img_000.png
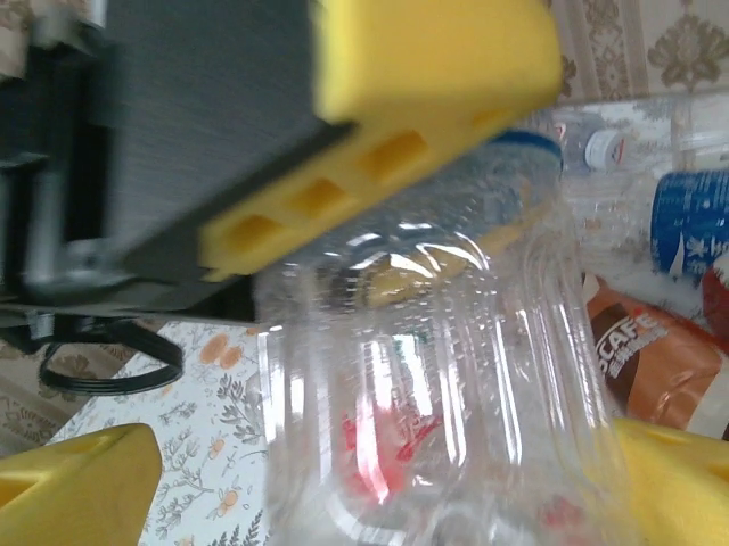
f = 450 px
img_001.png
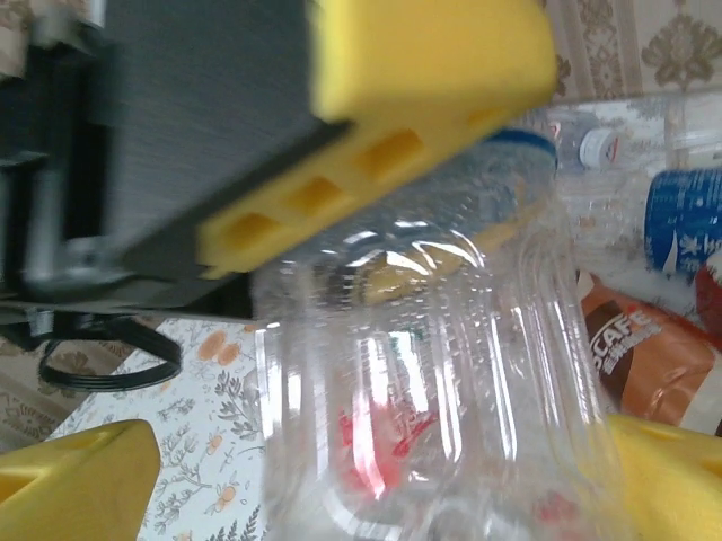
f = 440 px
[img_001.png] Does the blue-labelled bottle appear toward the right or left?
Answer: right
